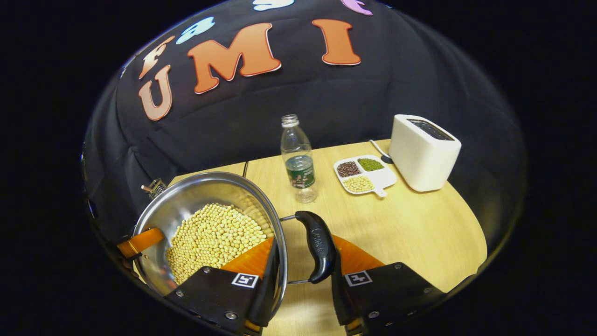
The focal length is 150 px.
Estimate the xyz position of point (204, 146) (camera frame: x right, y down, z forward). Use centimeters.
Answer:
(-44.2, -13.5, 59.0)

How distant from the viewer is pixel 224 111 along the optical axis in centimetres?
50.8

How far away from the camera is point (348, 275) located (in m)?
0.06

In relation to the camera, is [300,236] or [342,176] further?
[342,176]

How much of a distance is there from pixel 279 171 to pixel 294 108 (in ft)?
0.96

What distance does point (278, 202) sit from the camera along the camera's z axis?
390 millimetres

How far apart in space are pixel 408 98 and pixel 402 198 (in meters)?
0.62

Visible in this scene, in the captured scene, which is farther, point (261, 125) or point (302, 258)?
point (261, 125)

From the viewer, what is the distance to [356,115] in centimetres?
59.2

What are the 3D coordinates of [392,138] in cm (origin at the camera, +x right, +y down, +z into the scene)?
(32.1, -13.0, 43.1)

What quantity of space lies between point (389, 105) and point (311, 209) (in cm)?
65.9

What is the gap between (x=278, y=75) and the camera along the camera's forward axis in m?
0.45

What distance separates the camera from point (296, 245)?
0.28 m

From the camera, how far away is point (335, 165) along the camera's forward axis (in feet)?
1.55

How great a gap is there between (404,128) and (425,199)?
23.2 centimetres

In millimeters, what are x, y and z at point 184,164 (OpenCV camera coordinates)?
(-624, -44, 638)

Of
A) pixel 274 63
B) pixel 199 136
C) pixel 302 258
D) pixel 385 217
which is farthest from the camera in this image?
pixel 199 136

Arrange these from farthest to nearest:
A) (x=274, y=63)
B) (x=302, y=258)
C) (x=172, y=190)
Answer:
(x=274, y=63)
(x=302, y=258)
(x=172, y=190)

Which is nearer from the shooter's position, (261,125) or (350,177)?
(350,177)

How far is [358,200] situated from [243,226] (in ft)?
0.93

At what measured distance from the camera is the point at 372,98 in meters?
0.54

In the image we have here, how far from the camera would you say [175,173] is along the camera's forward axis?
0.67 meters

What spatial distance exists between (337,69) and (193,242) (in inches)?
28.76
